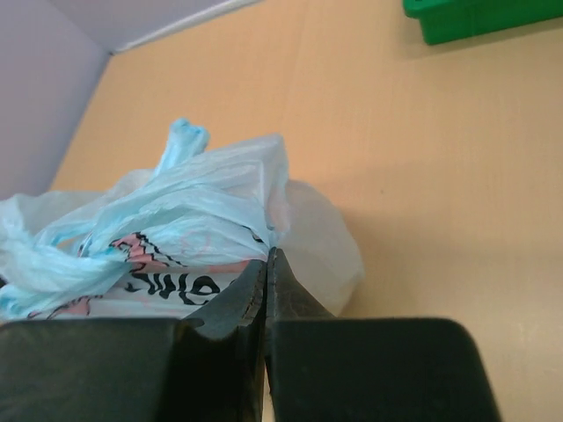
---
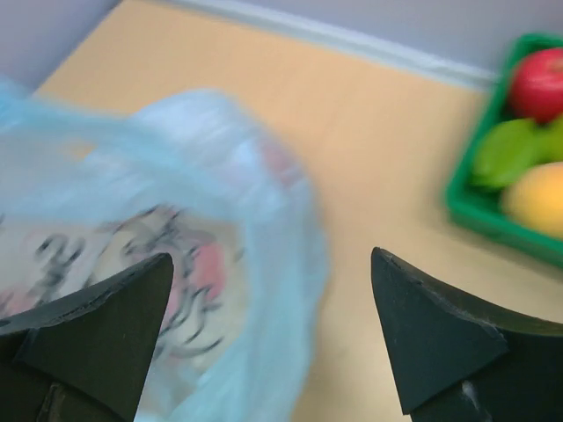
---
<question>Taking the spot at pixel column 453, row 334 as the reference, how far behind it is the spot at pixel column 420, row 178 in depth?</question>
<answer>Roughly 326 mm.</answer>
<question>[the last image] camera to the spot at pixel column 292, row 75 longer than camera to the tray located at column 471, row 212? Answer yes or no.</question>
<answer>Yes.</answer>
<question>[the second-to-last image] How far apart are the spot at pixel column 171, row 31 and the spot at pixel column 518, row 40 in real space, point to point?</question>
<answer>Roughly 616 mm.</answer>
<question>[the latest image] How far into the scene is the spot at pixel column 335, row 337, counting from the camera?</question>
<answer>Roughly 351 mm.</answer>
